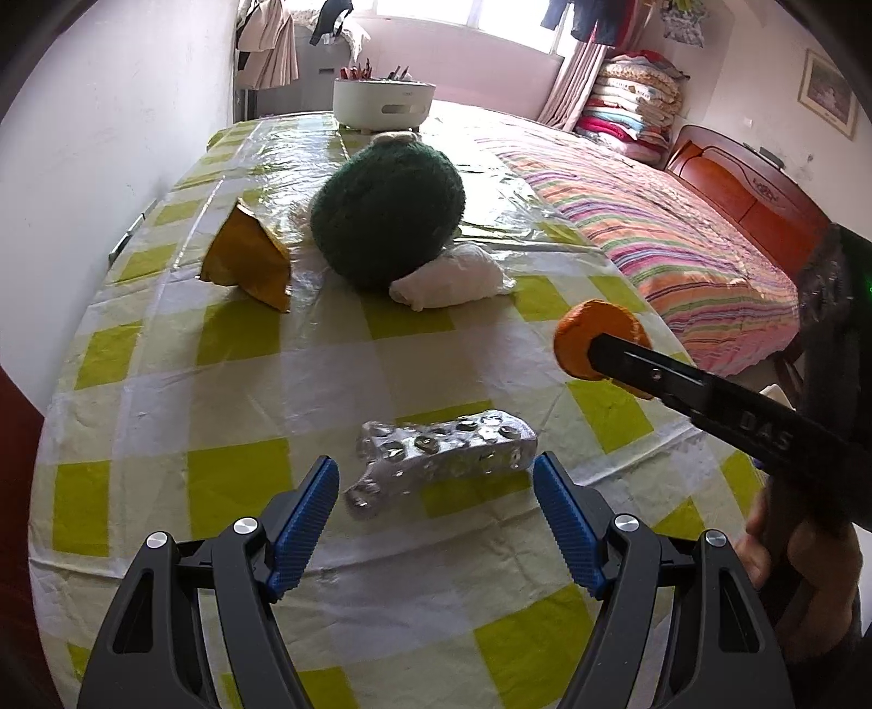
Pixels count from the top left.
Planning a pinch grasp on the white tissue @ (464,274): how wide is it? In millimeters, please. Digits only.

37

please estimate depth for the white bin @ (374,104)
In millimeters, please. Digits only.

489

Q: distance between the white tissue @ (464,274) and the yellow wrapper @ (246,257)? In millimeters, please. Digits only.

146

